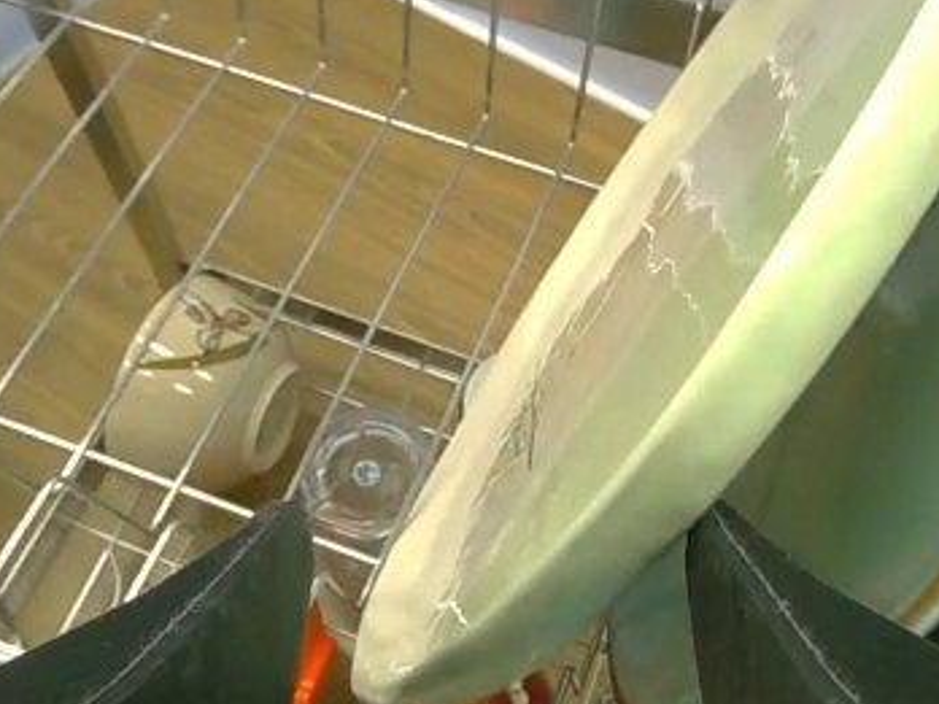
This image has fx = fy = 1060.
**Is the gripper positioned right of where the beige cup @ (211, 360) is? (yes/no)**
yes

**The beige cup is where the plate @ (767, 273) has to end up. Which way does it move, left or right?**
left

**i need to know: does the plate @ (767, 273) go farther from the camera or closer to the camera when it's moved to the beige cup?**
farther

